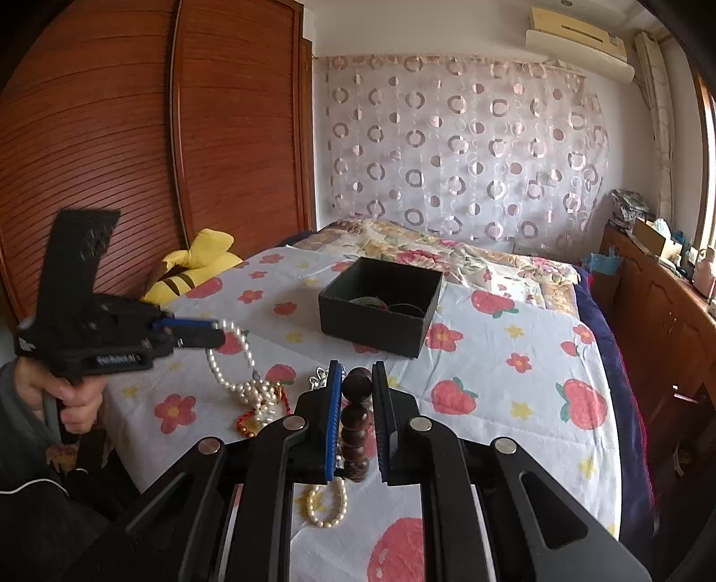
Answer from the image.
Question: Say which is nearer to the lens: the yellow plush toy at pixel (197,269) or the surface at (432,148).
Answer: The yellow plush toy at pixel (197,269).

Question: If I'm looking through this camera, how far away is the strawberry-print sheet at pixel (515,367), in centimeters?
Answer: 28.7 centimeters.

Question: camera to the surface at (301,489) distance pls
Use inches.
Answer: 7.1 inches.

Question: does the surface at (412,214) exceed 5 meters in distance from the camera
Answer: No.

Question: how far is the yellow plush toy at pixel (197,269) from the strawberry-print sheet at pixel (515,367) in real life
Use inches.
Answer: 32.3 inches.

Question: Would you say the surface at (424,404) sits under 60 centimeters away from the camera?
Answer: Yes.

